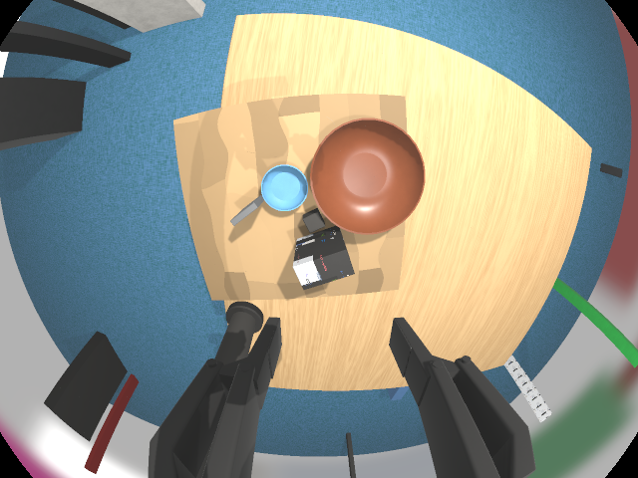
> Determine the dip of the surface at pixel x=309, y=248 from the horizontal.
90°
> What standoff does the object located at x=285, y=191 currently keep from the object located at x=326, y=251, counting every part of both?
61 mm
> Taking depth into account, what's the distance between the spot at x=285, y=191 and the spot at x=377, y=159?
171 mm
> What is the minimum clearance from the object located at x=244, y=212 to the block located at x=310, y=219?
73 mm
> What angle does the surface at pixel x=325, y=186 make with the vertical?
51°
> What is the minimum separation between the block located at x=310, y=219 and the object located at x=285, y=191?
21 mm
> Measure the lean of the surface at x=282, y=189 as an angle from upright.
90°
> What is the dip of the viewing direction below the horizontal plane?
68°
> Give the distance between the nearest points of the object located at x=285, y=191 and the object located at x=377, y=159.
14 mm
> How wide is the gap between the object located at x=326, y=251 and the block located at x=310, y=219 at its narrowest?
12 mm
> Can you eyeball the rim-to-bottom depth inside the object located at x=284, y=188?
18 mm
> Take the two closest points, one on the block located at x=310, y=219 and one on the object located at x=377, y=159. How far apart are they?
13 mm
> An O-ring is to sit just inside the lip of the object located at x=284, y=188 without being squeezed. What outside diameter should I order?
76 mm
